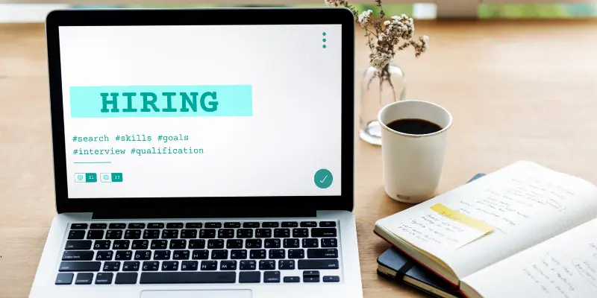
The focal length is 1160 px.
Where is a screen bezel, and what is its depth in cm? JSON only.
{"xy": [198, 21], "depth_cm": 119.9}
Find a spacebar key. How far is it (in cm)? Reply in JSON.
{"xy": [188, 277], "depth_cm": 114.1}
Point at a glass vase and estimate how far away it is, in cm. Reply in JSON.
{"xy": [378, 98], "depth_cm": 141.7}
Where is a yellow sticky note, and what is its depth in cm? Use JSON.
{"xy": [462, 218], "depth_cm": 120.2}
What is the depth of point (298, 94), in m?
1.213
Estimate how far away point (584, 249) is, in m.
1.151
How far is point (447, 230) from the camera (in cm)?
118.1
